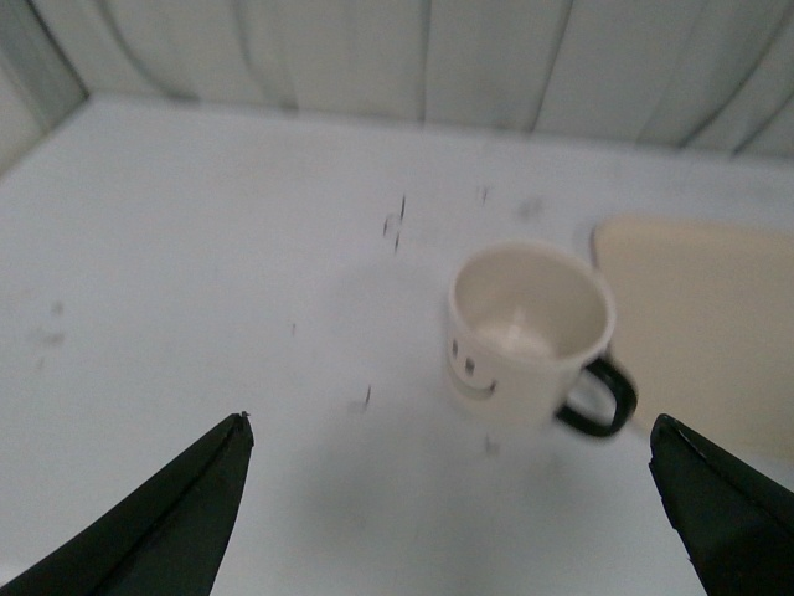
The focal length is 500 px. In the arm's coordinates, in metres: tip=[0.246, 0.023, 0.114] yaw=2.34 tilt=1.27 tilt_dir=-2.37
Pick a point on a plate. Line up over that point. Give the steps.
Plate: at (702, 323)
Going straight down, the gripper lands: below the picture
Error right in the picture ~ 0.231 m
Error up in the picture ~ 0.195 m
Picture right, in the arm's axes = (cos(yaw), sin(yaw)) = (cos(2.34), sin(2.34)) = (-0.696, 0.718)
Picture up, in the arm's axes = (-sin(yaw), cos(yaw)) = (-0.718, -0.696)
Move = error right * picture right + error up * picture up = 0.231 * (-0.696, 0.718) + 0.195 * (-0.718, -0.696) = (-0.301, 0.030) m
Goal = tip + move = (0.246, 0.023) + (-0.301, 0.030) = (-0.055, 0.053) m
Distance to move = sqrt((-0.301)**2 + 0.030**2) = 0.302 m
Lined up before moving (within 0.02 m)? 0.302 >= 0.02, so no
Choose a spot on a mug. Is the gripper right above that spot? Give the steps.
Mug: at (527, 335)
Going straight down, the gripper lands: below the picture
Error right in the picture ~ 0.093 m
Error up in the picture ~ 0.179 m
Picture right, in the arm's axes = (cos(yaw), sin(yaw)) = (cos(2.34), sin(2.34)) = (-0.696, 0.718)
Picture up, in the arm's axes = (-sin(yaw), cos(yaw)) = (-0.718, -0.696)
Move = error right * picture right + error up * picture up = 0.093 * (-0.696, 0.718) + 0.179 * (-0.718, -0.696) = (-0.193, -0.058) m
Goal = tip + move = (0.246, 0.023) + (-0.193, -0.058) = (0.053, -0.035) m
Distance to move = sqrt((-0.193)**2 + (-0.058)**2) = 0.202 m
Lined up (within 0.02 m)? 0.202 >= 0.02, so no
